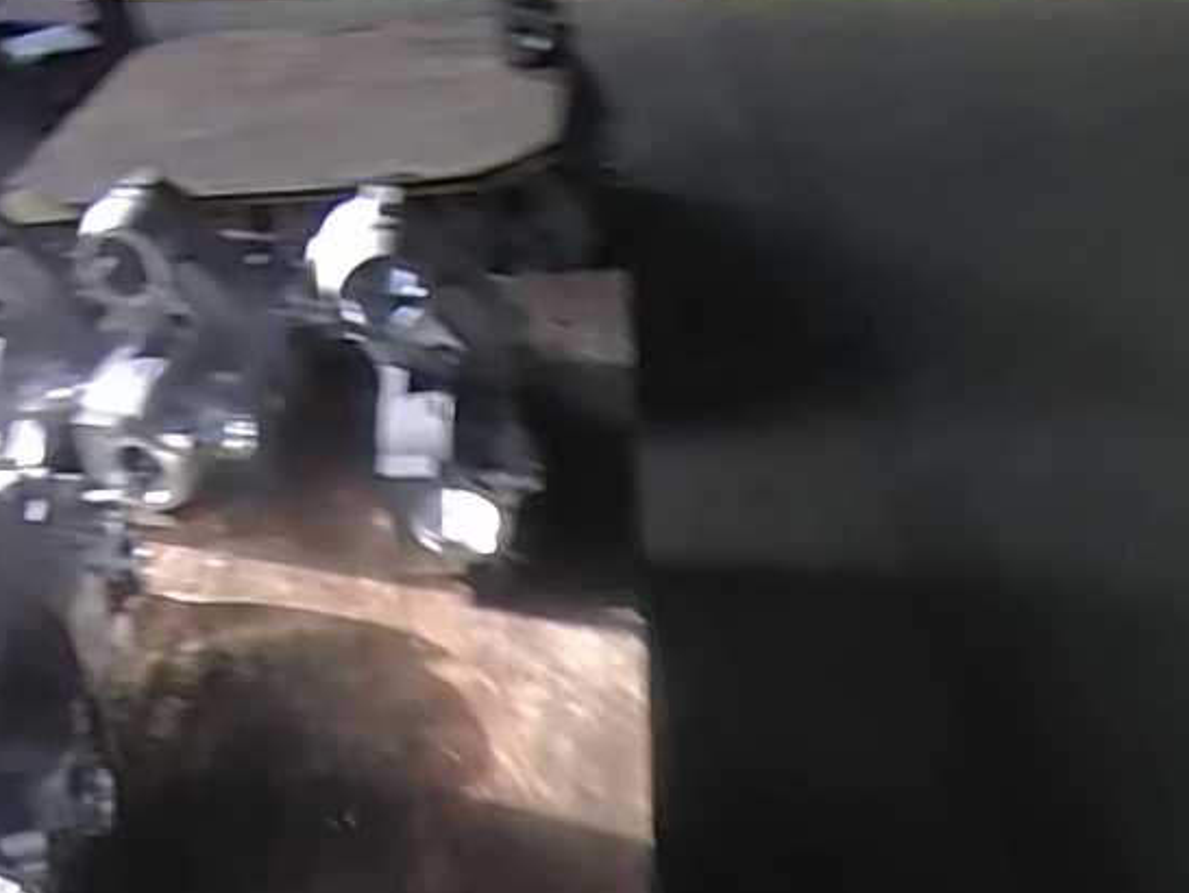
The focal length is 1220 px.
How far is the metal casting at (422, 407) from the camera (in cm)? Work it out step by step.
Opposite edges: (364, 186), (498, 576)
Real size: about 42.1 cm
Size in the image = sqrt((498 - 364)^2 + (576 - 186)^2) = 412 px
Depth = focal length * real size / size in the image = 1220 * 42.1 / 412 = 124.7 cm
